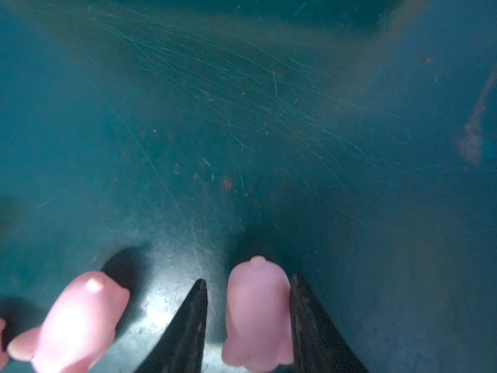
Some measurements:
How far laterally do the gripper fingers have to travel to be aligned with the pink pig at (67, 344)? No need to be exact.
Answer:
8 centimetres left
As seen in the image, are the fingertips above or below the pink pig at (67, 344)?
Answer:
above
